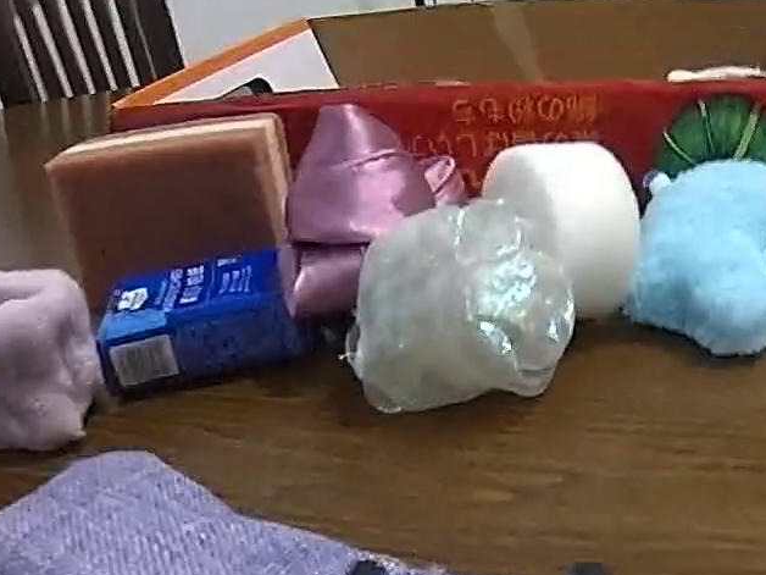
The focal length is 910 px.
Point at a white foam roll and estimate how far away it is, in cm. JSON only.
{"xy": [570, 210], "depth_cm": 27.6}
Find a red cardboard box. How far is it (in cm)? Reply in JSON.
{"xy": [564, 100], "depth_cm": 34.5}
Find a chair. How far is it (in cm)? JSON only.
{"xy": [64, 3], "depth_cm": 104.0}
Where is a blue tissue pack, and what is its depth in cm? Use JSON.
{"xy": [198, 320], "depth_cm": 29.6}
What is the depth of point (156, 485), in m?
0.21
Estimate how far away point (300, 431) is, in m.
0.28
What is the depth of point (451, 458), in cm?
25.6
